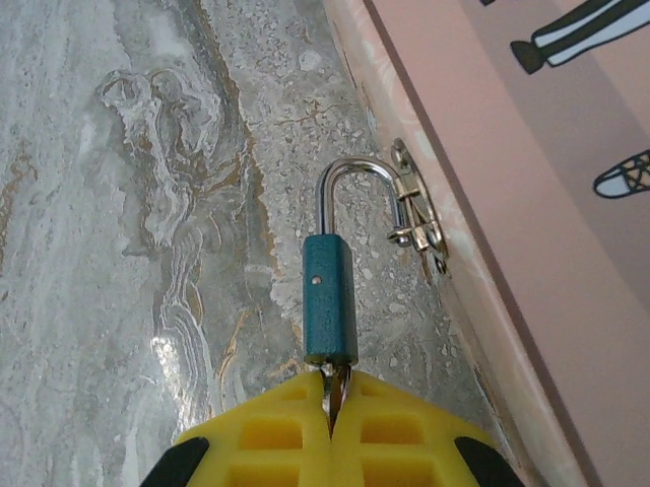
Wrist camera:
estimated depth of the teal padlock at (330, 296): 3.4 inches
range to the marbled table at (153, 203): 6.7 inches
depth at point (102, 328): 6.3 inches
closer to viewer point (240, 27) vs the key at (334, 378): the key at (334, 378)
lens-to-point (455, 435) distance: 2.5 inches
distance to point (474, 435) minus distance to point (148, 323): -3.6 inches
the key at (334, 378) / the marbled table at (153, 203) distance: 4.8 inches
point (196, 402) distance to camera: 5.6 inches
